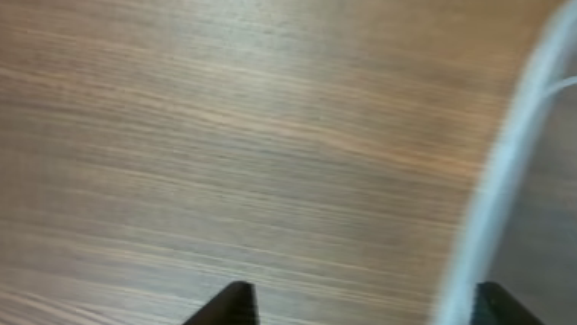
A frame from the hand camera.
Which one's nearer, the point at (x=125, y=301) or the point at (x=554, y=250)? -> The point at (x=554, y=250).
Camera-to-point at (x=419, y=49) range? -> Estimated at 239 millimeters.
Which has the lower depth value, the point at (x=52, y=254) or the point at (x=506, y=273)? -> The point at (x=506, y=273) is closer.
